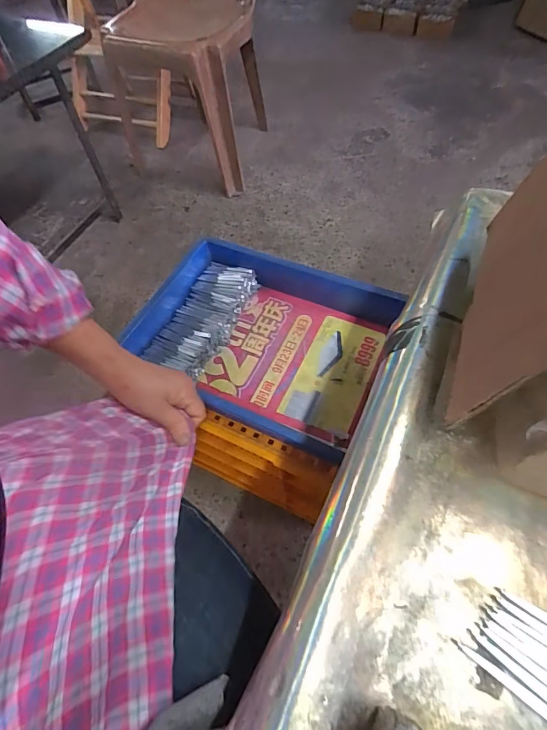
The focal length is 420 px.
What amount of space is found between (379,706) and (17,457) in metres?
0.297

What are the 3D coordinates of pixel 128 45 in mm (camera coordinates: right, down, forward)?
(-366, -809, 1014)

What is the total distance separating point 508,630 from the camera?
25.3 cm

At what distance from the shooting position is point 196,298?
72.2 centimetres

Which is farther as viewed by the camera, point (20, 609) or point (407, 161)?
point (407, 161)

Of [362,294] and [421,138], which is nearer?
[362,294]

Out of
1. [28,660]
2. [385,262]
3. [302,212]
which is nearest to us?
[28,660]

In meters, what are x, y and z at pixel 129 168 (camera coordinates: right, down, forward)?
(-0.489, -0.671, 1.389)

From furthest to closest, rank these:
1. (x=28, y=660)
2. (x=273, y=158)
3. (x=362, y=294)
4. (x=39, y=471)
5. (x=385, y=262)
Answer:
1. (x=273, y=158)
2. (x=385, y=262)
3. (x=362, y=294)
4. (x=39, y=471)
5. (x=28, y=660)

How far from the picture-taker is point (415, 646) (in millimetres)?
253

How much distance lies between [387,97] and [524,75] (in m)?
0.482

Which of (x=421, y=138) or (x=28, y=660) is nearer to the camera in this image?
(x=28, y=660)

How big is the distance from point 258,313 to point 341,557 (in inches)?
20.23

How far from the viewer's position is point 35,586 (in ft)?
0.900

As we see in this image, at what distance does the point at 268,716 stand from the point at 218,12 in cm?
143.0

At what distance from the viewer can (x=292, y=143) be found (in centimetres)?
140.6

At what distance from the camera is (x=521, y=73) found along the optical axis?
146.0 cm

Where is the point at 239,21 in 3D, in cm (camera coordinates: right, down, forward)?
(-8.5, -87.3, 101.6)

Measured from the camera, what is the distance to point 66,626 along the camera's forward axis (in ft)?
0.917

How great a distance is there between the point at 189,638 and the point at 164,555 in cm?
6.4

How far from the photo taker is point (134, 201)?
4.220 feet

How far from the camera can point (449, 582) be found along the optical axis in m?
0.268
